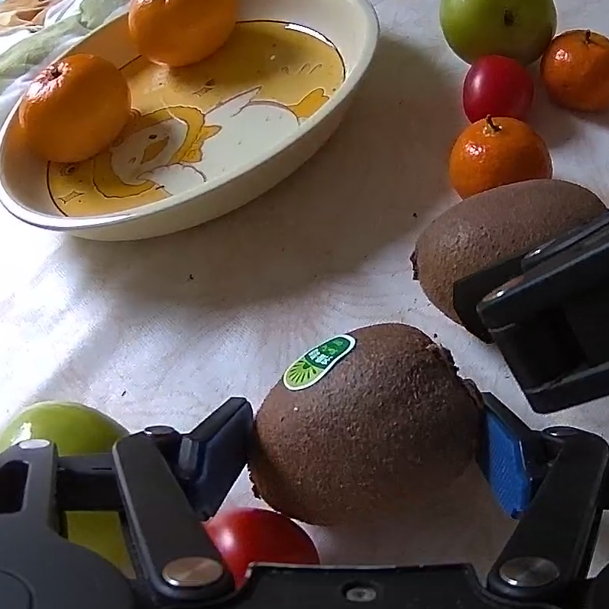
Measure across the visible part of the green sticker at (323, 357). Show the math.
Real size ≈ 2.0 cm
Opposite edges: (286, 386), (351, 337)
Size in the image = sqrt((351 - 286)^2 + (386 - 337)^2) = 81 px
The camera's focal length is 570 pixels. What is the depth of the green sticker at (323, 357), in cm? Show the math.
Distance = focal length * real size / size in the image = 570 * 2.0 / 81 = 14.1 cm
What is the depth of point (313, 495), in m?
0.12
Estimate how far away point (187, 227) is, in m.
0.21
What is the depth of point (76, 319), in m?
0.21
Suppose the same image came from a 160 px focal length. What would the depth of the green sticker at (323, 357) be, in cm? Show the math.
Distance = focal length * real size / size in the image = 160 * 2.0 / 81 = 4.0 cm
